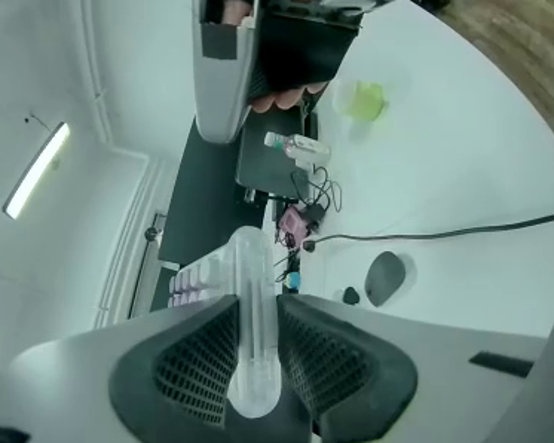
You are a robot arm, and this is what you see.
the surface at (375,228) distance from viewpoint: 18 in
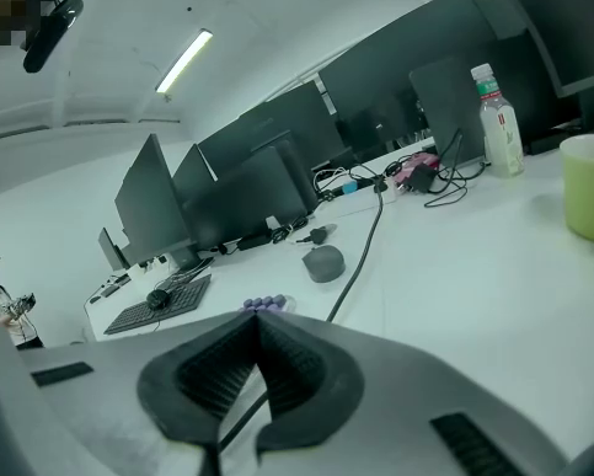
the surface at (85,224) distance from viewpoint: 59 in
